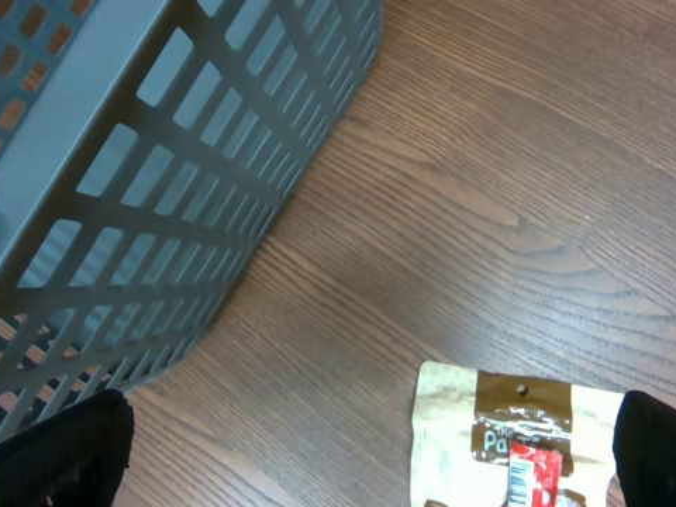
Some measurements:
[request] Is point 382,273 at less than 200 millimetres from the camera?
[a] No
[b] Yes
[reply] [a] No
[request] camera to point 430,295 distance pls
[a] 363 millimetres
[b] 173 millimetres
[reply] [a] 363 millimetres
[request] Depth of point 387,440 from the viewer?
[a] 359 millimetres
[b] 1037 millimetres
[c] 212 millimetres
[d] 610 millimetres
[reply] [a] 359 millimetres
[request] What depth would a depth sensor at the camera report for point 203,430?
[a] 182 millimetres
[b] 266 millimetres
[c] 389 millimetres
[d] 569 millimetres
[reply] [c] 389 millimetres
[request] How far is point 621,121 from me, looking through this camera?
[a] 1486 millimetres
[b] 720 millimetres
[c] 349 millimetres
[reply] [c] 349 millimetres
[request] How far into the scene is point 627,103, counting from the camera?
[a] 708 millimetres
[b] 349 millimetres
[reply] [b] 349 millimetres
